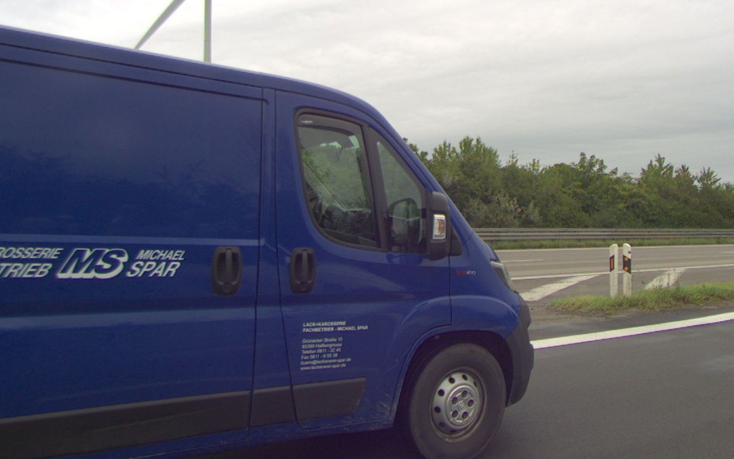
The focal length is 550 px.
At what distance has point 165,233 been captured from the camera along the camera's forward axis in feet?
8.63

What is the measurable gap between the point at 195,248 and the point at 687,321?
7.53 meters

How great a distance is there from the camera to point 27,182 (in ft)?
7.12

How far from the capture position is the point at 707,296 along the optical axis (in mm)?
9709

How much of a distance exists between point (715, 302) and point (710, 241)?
2406cm

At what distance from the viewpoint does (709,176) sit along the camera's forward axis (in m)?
45.1

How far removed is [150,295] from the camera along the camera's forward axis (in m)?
2.52

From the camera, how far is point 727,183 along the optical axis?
46093 millimetres

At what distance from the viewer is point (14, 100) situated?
2360mm

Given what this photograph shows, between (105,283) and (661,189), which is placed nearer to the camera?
(105,283)

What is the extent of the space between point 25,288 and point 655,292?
31.0 feet

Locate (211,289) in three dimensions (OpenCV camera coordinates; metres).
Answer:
(-0.74, 0.27, 2.70)

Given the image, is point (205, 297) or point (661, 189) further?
point (661, 189)

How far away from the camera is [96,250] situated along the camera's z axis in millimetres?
2350

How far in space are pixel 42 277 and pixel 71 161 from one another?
1.62ft

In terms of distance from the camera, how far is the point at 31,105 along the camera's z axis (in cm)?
236

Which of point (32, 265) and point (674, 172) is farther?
point (674, 172)

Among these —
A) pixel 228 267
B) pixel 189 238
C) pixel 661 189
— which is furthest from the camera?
pixel 661 189

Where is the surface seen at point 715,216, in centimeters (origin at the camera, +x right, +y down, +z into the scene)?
(2546, -89, 3825)

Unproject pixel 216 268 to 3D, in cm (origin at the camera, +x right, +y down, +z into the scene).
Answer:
(-74, 18, 278)

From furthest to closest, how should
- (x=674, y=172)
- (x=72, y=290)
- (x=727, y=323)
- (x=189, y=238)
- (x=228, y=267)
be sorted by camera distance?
(x=674, y=172) → (x=727, y=323) → (x=228, y=267) → (x=189, y=238) → (x=72, y=290)

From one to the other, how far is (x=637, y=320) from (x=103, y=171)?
7425 mm

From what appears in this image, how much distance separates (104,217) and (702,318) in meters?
8.25
